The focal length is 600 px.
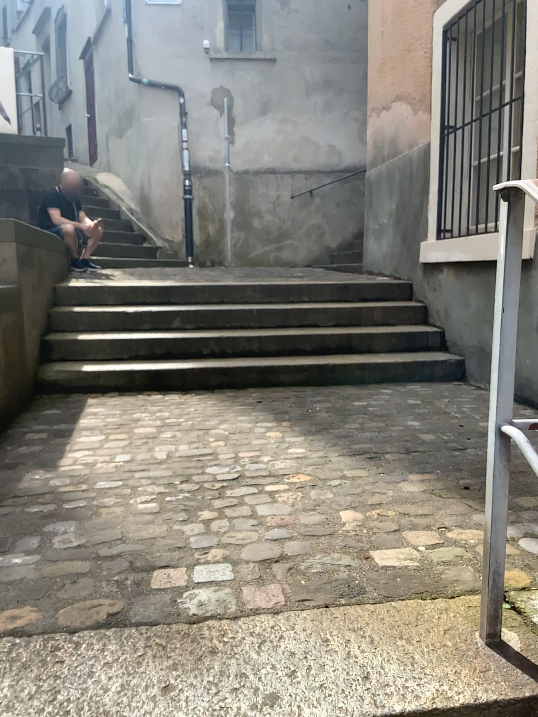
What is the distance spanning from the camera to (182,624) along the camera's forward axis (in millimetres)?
1282

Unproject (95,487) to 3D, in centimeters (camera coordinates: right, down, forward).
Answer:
(-59, 47, 208)

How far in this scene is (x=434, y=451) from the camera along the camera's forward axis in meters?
2.46

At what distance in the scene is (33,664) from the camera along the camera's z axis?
115 cm

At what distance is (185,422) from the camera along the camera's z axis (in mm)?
2943

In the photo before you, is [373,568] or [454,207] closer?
[373,568]

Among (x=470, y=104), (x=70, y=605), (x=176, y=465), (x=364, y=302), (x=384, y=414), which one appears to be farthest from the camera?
(x=364, y=302)

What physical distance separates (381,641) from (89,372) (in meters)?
2.77

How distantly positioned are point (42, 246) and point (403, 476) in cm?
252

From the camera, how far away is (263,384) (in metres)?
3.73

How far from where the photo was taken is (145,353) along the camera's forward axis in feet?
12.9

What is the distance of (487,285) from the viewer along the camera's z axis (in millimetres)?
3568

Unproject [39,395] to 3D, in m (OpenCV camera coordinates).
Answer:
(-1.31, 0.25, 3.44)

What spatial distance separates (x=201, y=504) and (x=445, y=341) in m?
2.79

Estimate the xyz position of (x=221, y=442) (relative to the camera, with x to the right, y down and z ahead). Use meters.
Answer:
(-0.20, 0.40, 2.62)

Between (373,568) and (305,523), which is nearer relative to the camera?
(373,568)

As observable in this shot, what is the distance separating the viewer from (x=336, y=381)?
12.5ft

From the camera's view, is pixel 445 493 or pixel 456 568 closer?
pixel 456 568

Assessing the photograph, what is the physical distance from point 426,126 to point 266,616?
4123mm

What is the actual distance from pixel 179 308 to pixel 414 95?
239 cm

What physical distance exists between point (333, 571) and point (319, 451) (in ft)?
3.28

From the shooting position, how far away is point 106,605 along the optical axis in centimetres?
135

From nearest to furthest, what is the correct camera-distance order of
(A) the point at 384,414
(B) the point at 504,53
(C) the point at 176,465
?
(C) the point at 176,465
(A) the point at 384,414
(B) the point at 504,53
